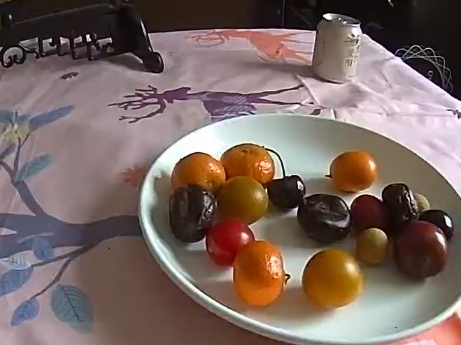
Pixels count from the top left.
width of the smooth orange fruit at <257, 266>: 3 centimetres.
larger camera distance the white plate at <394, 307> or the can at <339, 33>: The can.
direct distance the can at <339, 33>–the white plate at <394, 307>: 41 centimetres.
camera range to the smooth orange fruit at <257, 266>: 25 centimetres.
